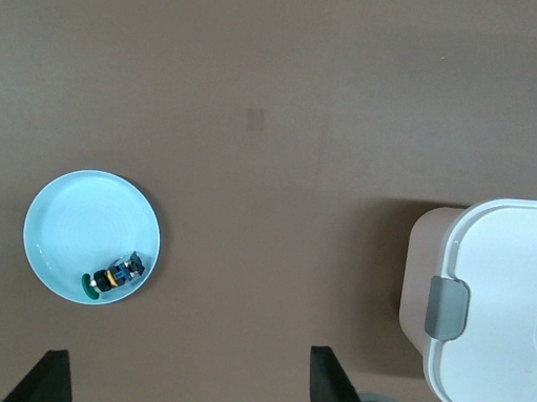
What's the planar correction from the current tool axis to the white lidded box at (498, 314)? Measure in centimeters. Go 30.0 centimeters right and 7.6 centimeters down.
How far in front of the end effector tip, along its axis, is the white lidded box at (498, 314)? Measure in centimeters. Around 24.9 centimeters to go.
